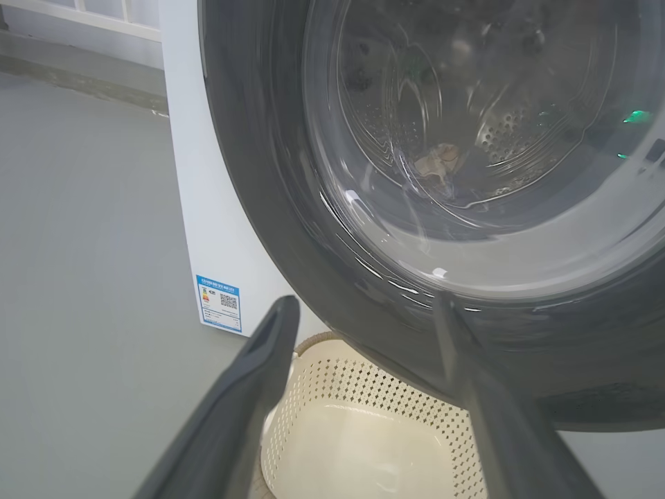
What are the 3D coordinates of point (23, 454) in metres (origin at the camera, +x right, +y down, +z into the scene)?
(-0.358, 0.237, 0.419)

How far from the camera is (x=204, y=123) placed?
35.8 centimetres

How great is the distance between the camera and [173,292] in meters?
0.64

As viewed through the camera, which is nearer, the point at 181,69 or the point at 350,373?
the point at 181,69

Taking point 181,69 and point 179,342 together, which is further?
point 179,342

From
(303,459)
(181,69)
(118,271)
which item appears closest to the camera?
(181,69)

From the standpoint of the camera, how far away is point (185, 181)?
40.6cm

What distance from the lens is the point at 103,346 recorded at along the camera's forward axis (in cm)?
54.1

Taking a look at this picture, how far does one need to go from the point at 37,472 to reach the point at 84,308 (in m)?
0.24

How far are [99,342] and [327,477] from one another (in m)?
0.38

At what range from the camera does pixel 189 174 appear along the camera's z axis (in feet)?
1.31

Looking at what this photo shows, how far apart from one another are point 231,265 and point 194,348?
18.3cm

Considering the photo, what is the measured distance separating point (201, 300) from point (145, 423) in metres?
0.17

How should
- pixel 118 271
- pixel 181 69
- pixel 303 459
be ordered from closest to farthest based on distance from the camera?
pixel 181 69
pixel 303 459
pixel 118 271

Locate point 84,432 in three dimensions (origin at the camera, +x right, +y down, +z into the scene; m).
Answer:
(-0.305, 0.226, 0.450)

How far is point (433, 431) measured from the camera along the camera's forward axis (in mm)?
497

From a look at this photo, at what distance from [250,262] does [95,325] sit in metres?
0.30

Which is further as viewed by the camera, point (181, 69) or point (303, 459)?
point (303, 459)

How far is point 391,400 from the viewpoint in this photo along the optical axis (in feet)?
1.64

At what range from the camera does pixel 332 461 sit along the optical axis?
46.6cm

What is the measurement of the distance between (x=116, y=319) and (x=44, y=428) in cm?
17.4

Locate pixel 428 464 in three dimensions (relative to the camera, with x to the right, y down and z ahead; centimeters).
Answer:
(13.7, 30.9, 47.7)

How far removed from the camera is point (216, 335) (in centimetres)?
58.6
